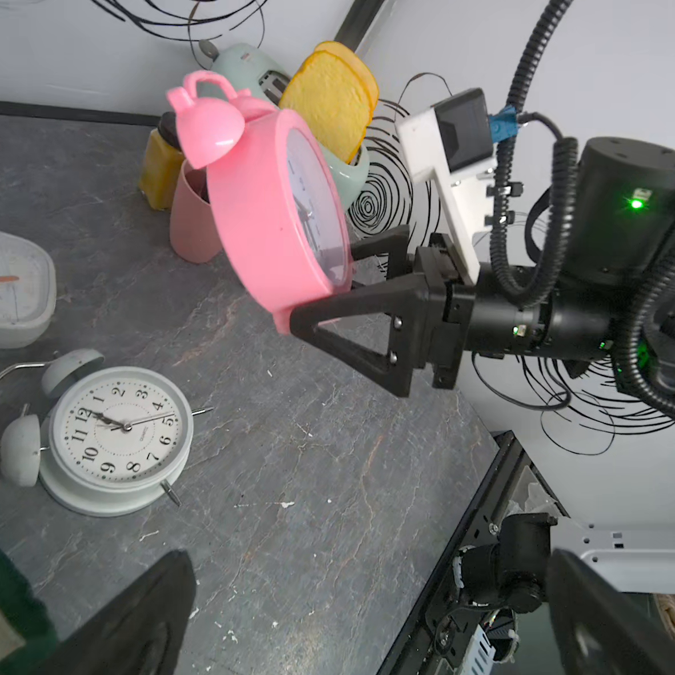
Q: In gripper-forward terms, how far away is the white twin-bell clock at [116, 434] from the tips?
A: around 192 mm
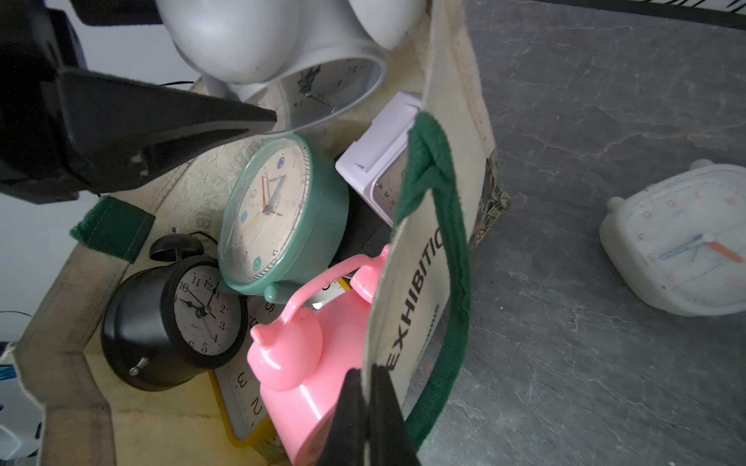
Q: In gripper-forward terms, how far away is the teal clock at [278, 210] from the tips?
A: around 119 mm
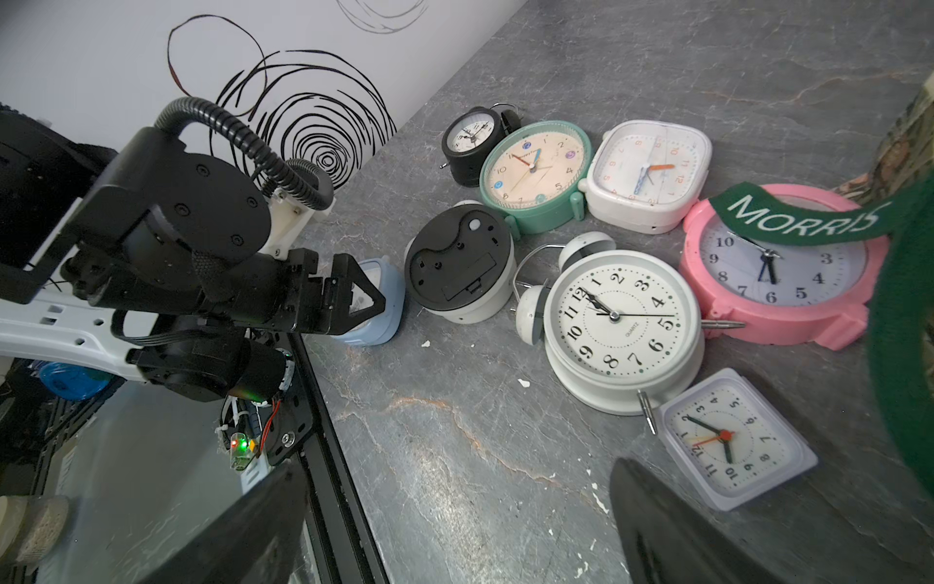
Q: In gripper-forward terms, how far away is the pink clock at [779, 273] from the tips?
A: around 148 mm
